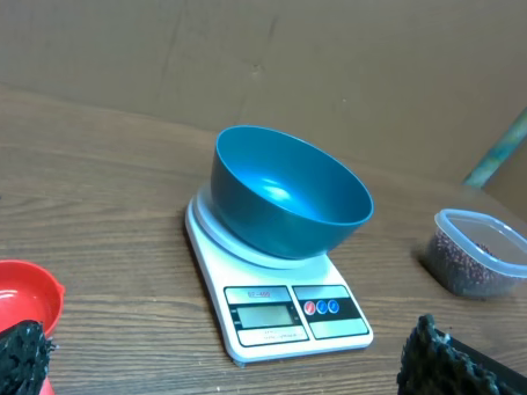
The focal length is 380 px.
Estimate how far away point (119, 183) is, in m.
0.428
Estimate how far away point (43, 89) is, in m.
0.537
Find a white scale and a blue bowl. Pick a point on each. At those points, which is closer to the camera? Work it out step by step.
White scale: at (288, 312), depth: about 33.2 cm
Blue bowl: at (275, 184), depth: about 45.2 cm
Comparison: 33.2 < 45.2
Closer: white scale
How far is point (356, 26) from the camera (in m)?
0.623
